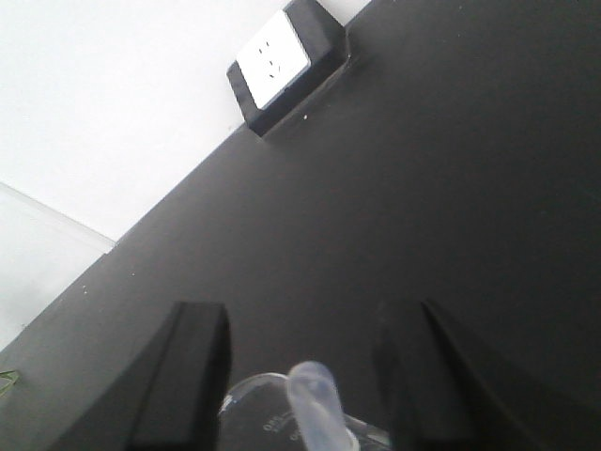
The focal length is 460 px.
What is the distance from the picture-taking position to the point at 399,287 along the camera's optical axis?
0.261m

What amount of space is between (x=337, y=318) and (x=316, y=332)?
0.056ft

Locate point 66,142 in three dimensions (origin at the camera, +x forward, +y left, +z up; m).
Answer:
(0.683, 0.342, 0.101)

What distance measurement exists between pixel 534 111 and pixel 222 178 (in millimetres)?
403

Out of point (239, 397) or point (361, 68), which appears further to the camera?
point (361, 68)

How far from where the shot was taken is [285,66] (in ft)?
1.695

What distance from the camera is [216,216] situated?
53.1cm

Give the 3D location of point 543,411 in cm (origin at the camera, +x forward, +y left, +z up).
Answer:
(6.9, -3.6, -2.9)

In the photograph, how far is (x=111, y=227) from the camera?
807mm

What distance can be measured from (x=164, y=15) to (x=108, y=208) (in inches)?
13.94

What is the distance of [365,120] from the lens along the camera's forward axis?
0.392 meters

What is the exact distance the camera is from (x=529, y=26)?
29.9cm

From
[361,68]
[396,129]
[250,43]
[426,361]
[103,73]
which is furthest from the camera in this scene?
[103,73]

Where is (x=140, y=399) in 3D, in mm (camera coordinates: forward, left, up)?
(77, 26, -31)

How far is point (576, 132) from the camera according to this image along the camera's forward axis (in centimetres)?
22.8

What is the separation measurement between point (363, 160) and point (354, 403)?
0.186m

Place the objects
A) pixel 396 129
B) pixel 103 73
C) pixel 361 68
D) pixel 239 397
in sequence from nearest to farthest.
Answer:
pixel 239 397 < pixel 396 129 < pixel 361 68 < pixel 103 73

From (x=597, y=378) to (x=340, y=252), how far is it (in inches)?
6.92

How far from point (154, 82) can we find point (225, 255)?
29.0cm

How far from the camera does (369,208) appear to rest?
0.322 metres

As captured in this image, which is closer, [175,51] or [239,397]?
[239,397]

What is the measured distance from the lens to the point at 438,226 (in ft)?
0.865

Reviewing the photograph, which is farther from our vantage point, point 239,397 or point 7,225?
point 7,225
